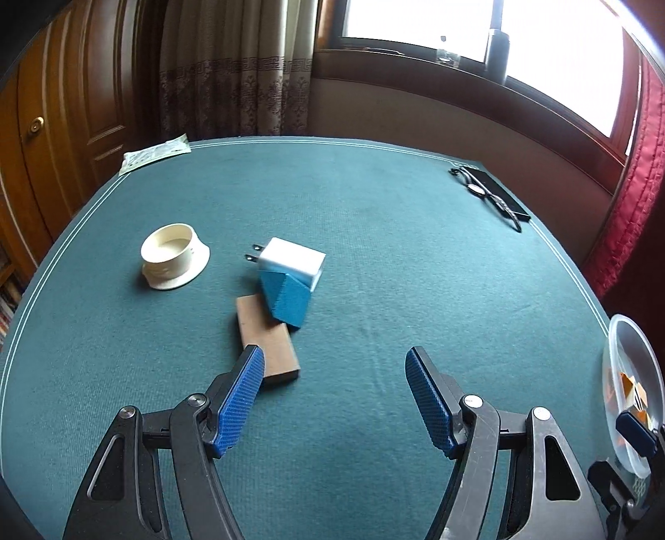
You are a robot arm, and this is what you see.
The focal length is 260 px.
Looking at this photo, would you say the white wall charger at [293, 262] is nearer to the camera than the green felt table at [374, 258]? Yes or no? yes
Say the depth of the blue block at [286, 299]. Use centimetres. 15.3
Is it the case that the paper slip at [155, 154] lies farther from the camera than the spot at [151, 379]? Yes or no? yes
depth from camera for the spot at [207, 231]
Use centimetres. 22.8
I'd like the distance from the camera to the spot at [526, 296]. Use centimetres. 21.3
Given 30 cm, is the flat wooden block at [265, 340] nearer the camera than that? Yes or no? yes
